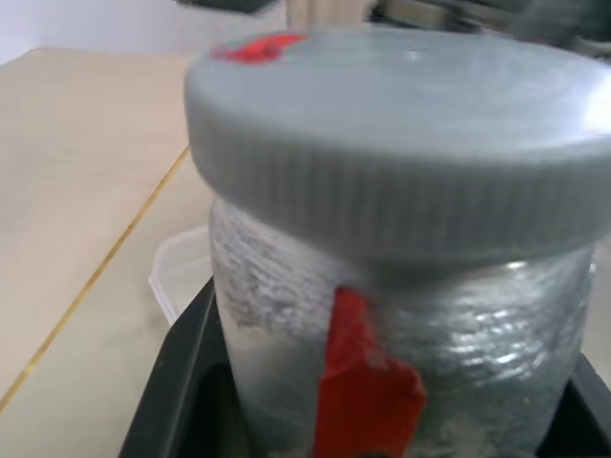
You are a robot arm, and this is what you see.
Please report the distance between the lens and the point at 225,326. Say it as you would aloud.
Sixty-two millimetres.
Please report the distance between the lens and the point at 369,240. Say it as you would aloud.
Fifty-one millimetres.
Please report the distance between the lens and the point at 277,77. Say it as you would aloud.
Sixty-one millimetres.
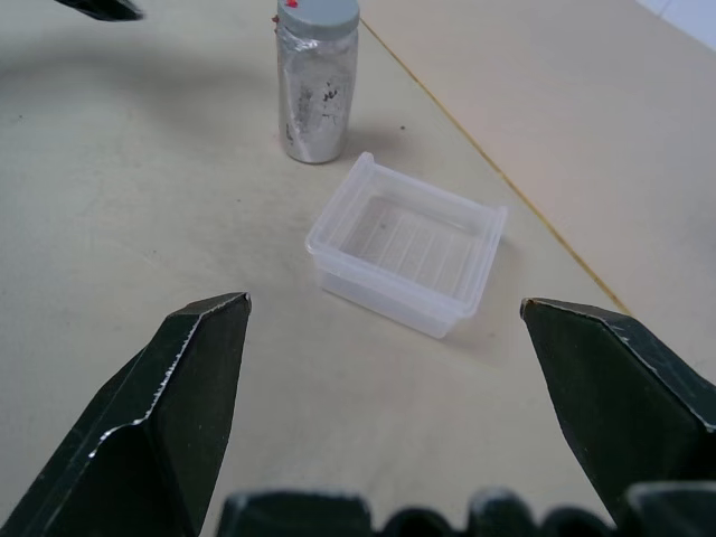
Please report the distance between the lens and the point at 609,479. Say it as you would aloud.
Seventy-four millimetres.
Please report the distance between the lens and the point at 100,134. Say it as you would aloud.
Three hundred thirty-four millimetres.
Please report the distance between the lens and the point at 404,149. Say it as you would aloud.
Three hundred sixty-nine millimetres.
